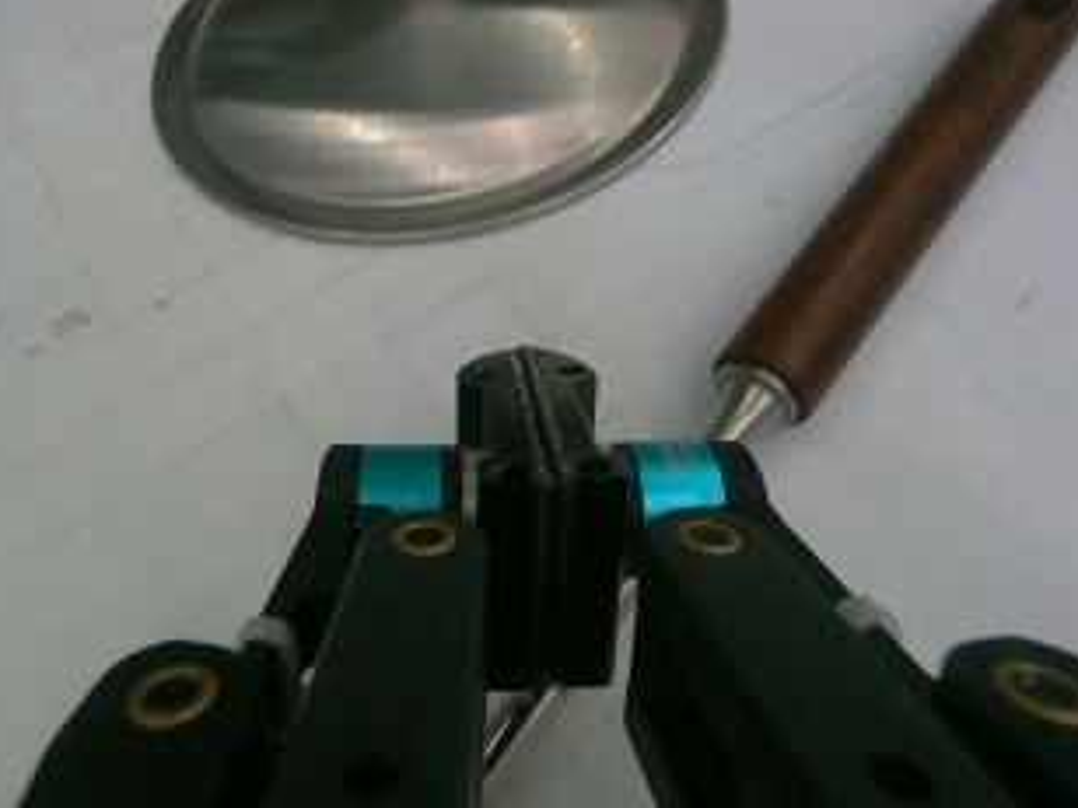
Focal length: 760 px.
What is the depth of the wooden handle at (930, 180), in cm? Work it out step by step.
True size ≈ 1.7 cm
Edges: (882, 144), (958, 201)
Apparent size = sqrt((958 - 882)^2 + (201 - 144)^2) = 95 px
Depth = focal length * true size / apparent size = 760 * 1.7 / 95 = 13.6 cm
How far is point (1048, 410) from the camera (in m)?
0.124
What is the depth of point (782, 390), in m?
0.121
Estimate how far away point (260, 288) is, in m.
0.162
